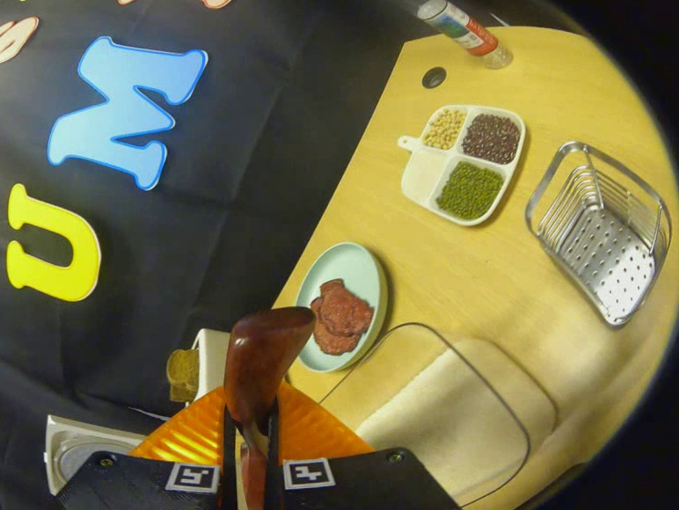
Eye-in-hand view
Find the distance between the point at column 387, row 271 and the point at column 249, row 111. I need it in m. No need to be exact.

About 0.41m.

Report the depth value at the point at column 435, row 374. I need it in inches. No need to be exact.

About 11in.

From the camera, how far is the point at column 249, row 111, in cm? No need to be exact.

About 48cm.

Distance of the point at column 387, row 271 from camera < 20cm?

No.

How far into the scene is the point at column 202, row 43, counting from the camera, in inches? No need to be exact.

About 15in.

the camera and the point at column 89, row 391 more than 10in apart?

Yes.

